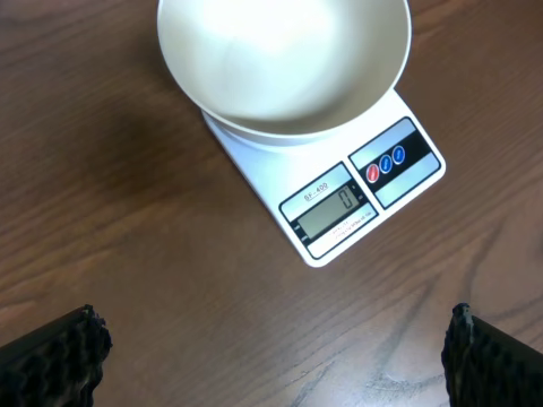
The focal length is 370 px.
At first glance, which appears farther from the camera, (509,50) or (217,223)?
(509,50)

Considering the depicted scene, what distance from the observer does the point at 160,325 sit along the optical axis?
0.976 ft

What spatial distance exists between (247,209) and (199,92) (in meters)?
0.10

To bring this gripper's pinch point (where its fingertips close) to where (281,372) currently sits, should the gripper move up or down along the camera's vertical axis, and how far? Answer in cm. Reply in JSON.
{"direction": "down", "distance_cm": 10.2}

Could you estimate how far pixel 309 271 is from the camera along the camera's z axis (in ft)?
1.02

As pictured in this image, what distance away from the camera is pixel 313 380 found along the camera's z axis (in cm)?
29.4

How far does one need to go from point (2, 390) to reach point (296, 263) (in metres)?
0.26

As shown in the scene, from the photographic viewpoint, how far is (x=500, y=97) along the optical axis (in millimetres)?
348

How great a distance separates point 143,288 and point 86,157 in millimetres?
125

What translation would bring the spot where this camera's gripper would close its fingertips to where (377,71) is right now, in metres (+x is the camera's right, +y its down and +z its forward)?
(0.075, -0.128, 0.166)

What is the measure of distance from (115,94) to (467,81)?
332mm

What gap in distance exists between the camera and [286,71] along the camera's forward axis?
30.2 centimetres

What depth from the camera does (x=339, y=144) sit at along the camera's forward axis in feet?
1.02

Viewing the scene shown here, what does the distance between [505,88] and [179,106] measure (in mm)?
312

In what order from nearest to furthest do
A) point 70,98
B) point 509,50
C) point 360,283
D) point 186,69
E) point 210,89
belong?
point 186,69
point 210,89
point 360,283
point 70,98
point 509,50

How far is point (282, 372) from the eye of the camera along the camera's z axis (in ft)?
0.96

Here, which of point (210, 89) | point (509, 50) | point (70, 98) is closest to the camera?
point (210, 89)

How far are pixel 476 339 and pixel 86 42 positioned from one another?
0.39 m

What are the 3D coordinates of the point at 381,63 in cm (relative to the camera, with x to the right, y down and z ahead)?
(7.9, -9.9, 25.9)

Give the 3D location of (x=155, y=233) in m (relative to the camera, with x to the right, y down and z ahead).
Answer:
(-0.097, 0.025, 0.311)

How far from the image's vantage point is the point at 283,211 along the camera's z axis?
29.9cm

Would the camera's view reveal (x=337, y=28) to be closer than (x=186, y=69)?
No

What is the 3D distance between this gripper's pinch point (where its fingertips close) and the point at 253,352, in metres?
0.22

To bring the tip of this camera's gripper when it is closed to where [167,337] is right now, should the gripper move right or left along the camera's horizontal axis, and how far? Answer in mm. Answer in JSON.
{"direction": "left", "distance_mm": 84}

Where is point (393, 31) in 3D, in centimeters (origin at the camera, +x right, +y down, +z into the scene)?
(8.5, -12.0, 25.3)

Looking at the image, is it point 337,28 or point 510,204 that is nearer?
point 337,28

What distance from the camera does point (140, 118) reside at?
33.1cm
